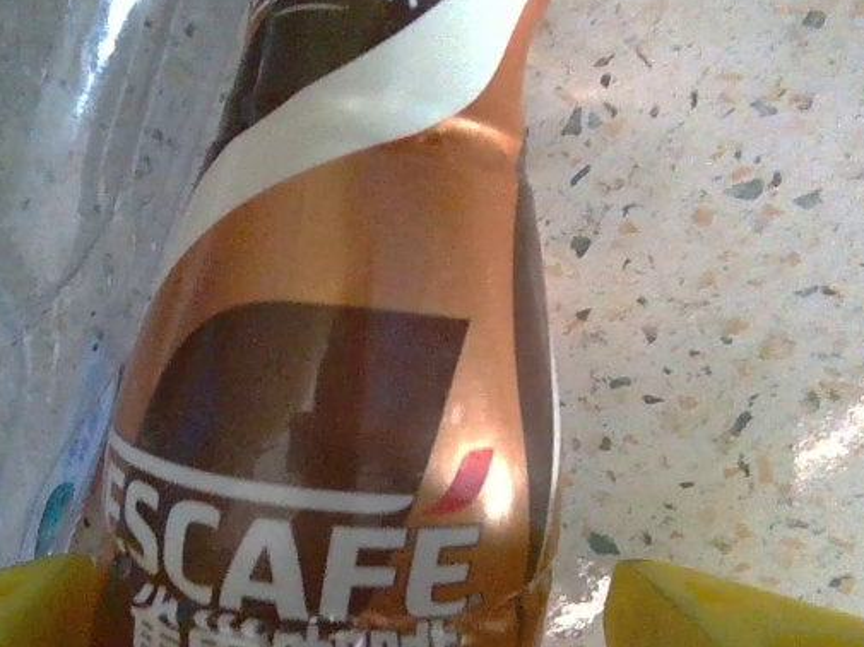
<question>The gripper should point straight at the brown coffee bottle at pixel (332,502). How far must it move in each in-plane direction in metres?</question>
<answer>0.002 to the left and 0.035 up</answer>
